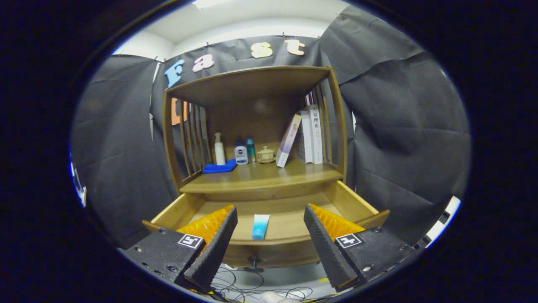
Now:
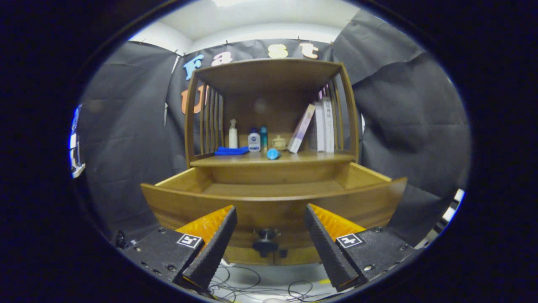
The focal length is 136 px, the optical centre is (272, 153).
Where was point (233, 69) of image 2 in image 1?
[208, 83]
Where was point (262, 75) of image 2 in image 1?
[242, 86]
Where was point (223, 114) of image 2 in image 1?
[207, 126]
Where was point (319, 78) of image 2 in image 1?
[305, 82]
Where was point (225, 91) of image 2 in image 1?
[207, 102]
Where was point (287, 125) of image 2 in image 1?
[274, 132]
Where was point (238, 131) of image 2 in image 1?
[224, 145]
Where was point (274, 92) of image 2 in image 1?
[258, 98]
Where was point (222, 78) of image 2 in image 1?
[200, 92]
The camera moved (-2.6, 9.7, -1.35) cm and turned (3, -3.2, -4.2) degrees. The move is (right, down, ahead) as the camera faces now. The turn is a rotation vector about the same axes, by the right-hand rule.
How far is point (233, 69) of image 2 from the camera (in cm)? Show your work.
In image 1: (208, 83)
Lens distortion: too large to triangulate
Depth ≈ 39.5 cm
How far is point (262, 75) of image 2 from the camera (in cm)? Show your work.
In image 1: (242, 86)
Lens distortion: too large to triangulate
Depth ≈ 47.9 cm
